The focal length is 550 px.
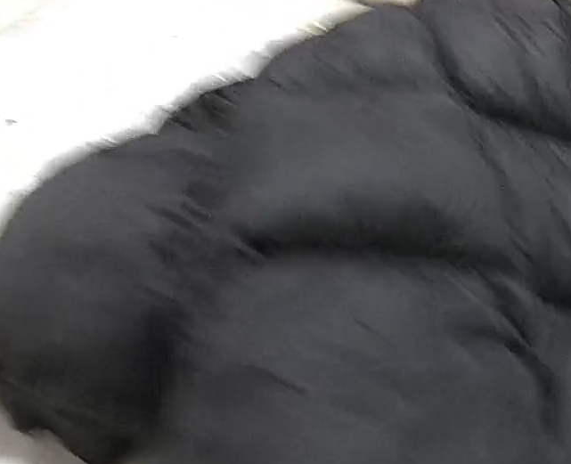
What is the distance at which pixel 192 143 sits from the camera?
0.948ft

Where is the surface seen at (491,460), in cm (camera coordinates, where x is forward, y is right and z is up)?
(16.6, 6.9, -7.6)

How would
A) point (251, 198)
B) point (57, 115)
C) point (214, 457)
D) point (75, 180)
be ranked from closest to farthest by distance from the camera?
point (214, 457), point (251, 198), point (75, 180), point (57, 115)

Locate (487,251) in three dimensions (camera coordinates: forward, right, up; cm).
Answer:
(24.4, 9.3, -0.7)

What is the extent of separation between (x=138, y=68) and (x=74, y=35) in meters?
0.178

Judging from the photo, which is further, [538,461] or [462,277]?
[462,277]

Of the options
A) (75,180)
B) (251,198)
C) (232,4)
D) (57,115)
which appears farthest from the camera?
(232,4)

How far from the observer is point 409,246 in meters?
0.224

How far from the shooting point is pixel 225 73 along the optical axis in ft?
1.852

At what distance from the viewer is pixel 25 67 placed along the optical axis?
1.967ft

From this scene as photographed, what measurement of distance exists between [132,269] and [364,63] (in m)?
0.197

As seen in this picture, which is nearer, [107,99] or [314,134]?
[314,134]

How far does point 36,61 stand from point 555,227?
1.975 ft

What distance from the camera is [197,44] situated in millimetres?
630

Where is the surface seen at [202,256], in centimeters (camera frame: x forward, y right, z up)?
(20.4, -3.1, -0.8)

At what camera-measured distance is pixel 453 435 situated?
166 mm

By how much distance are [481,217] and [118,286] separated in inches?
6.49

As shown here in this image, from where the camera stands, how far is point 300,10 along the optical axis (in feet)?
2.441

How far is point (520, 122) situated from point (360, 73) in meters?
0.120

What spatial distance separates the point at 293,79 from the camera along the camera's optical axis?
1.026ft

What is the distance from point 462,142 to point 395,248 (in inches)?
3.34

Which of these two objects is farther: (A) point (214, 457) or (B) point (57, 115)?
(B) point (57, 115)

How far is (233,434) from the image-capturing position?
15.6 cm
